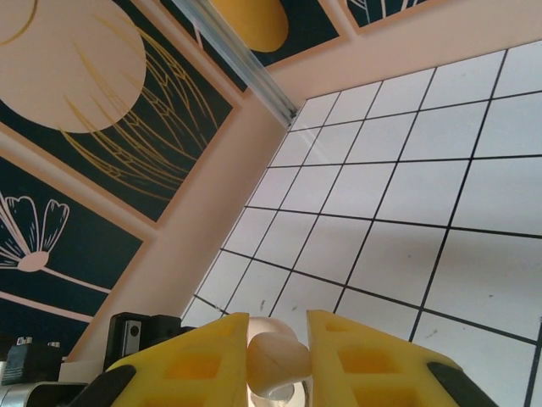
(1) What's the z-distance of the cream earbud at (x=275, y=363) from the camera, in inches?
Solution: approx. 3.5 in
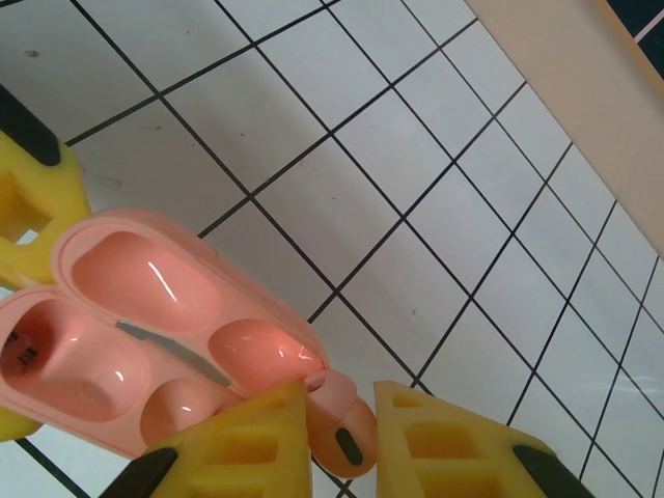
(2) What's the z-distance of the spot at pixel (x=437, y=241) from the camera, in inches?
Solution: approx. 15.2 in
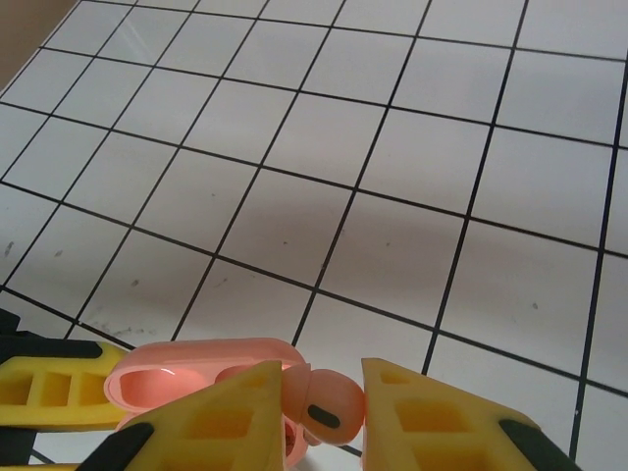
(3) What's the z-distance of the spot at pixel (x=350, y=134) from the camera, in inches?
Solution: approx. 15.0 in
